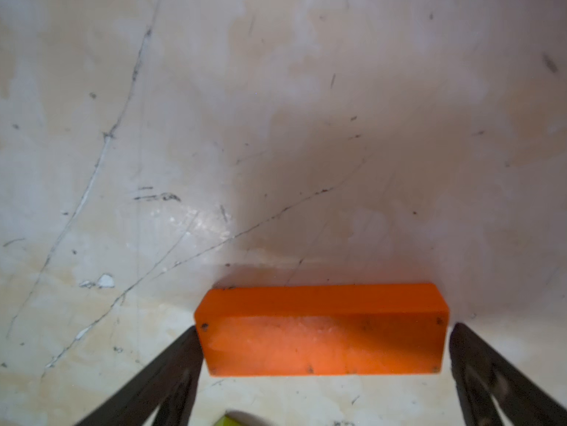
Q: Roughly how long would you say the orange bar at (344, 328) is?
A: 0.089 m
Q: Please tell me the depth of the orange bar at (344, 328) as seen from the camera.
A: 0.088 m
